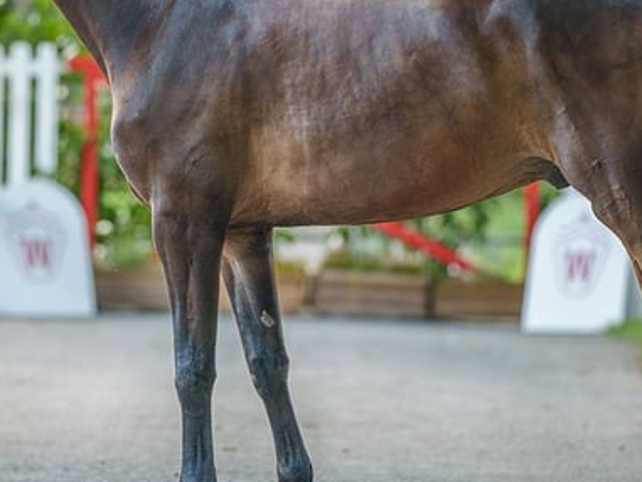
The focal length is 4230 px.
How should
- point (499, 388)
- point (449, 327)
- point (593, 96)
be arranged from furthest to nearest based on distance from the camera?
point (449, 327) > point (499, 388) > point (593, 96)

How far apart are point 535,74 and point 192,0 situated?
144 cm

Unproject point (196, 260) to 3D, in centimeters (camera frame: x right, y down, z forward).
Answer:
(-39, 6, 1335)

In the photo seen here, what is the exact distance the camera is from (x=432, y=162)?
43.1ft

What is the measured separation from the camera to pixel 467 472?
16.8 meters

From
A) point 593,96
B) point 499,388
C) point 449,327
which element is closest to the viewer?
point 593,96

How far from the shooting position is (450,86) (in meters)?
13.0

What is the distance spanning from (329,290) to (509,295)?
4.21 ft

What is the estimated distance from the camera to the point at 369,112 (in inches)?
518

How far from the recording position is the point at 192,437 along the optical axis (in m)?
13.5

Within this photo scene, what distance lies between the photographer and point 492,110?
13.0 metres

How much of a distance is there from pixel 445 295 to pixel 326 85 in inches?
666

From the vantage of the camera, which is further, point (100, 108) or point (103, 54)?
point (100, 108)

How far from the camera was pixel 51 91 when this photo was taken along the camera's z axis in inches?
1187

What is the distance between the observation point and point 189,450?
532 inches

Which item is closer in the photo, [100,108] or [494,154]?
[494,154]

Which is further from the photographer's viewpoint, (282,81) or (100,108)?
(100,108)

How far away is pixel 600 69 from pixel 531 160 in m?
0.60

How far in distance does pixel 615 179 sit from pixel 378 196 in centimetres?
94

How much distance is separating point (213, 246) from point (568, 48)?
138 cm

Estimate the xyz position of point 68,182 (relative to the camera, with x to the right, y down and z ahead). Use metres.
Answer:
(-1.86, -0.43, 31.03)

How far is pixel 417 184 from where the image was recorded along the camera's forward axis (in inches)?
520

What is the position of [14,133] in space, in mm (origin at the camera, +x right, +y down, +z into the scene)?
(-2194, -765, 30206)
